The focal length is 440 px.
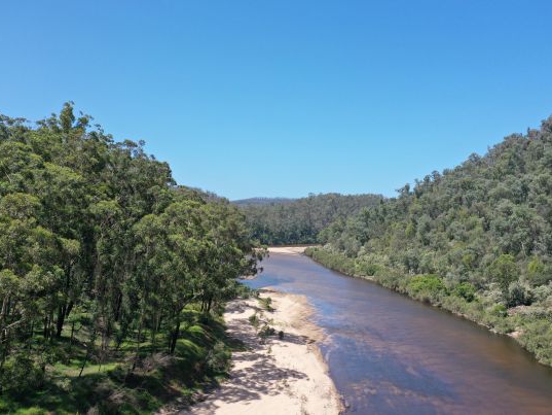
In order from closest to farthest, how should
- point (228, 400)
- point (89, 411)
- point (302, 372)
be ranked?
point (89, 411) → point (228, 400) → point (302, 372)

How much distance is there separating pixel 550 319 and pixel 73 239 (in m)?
56.1

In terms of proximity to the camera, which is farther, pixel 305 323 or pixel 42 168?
pixel 305 323

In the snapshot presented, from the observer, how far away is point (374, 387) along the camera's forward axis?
39861 mm

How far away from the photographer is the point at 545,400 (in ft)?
124

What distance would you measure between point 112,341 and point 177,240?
1327cm

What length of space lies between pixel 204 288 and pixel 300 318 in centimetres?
2933

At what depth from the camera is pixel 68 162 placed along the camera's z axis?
3461 centimetres

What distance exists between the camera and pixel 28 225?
21.6 m

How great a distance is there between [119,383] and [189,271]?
924 centimetres

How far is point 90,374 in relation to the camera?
31444 mm

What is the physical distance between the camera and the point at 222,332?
51593 millimetres

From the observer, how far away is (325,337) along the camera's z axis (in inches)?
2189

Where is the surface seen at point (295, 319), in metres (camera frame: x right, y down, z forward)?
(2.85, 16.28, 63.57)

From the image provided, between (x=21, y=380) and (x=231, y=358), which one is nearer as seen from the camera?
(x=21, y=380)

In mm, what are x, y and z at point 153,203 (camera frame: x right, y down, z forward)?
(-11644, -386, 42082)

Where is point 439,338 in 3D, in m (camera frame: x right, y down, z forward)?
(21.14, 16.89, 56.10)

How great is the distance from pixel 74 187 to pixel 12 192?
341 cm

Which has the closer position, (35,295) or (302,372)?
(35,295)

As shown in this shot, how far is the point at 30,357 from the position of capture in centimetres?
2494

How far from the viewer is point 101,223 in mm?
30746

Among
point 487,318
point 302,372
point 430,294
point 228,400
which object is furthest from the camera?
point 430,294

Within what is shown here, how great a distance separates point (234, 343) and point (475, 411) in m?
24.9
